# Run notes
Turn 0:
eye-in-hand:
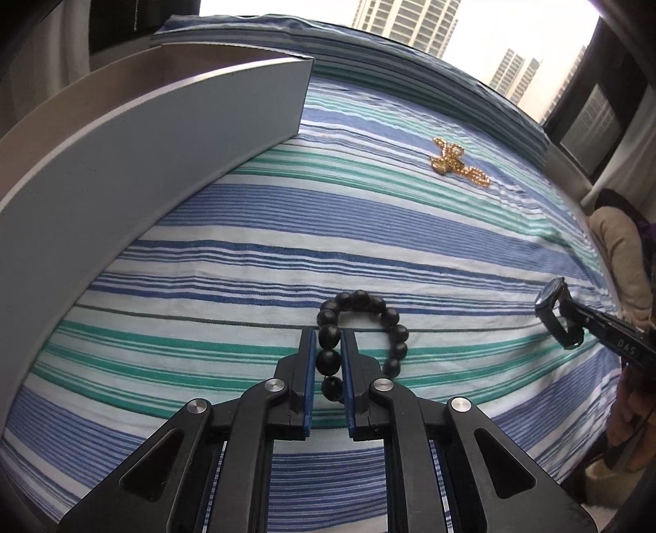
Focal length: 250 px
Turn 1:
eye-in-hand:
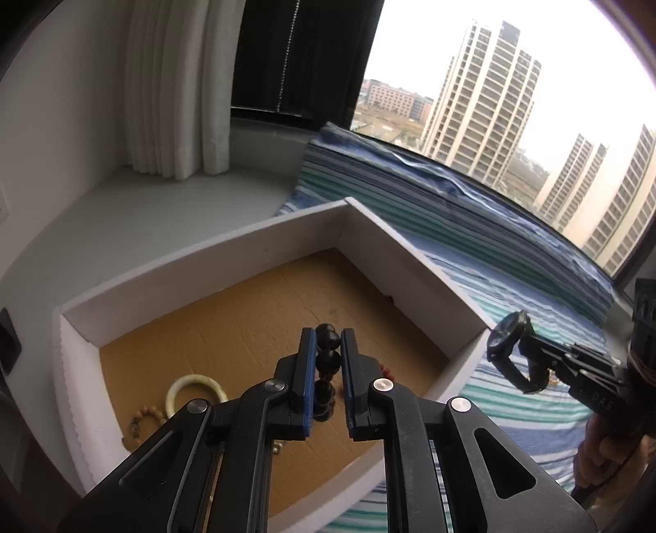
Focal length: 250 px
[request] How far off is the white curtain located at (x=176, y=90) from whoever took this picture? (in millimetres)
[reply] 379 mm.
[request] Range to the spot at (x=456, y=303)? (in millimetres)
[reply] 305 mm.
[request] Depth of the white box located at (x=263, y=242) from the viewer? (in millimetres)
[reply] 342 mm.
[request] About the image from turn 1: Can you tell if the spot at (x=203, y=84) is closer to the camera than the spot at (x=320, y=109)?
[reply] Yes.
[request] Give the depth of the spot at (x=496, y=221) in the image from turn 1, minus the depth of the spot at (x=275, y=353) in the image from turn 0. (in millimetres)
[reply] 366 mm.
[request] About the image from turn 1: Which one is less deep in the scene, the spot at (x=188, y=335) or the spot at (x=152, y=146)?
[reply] The spot at (x=188, y=335).
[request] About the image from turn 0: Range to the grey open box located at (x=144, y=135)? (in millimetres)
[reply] 108 mm.
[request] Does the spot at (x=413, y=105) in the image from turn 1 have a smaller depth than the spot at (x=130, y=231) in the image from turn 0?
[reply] No.
